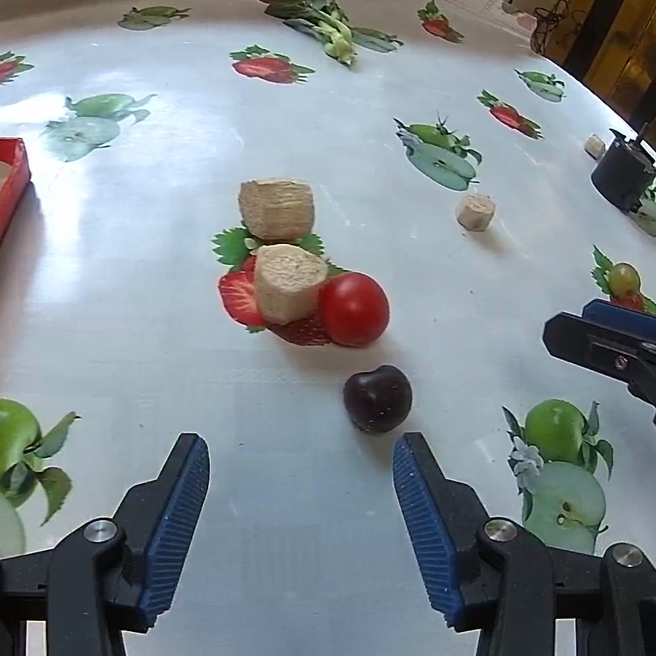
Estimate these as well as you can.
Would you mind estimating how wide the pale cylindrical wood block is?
2.7 centimetres or so.

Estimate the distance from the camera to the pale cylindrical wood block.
Depth: 18.7 centimetres.

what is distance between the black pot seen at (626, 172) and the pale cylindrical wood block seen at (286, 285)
That's roughly 38.5 centimetres.

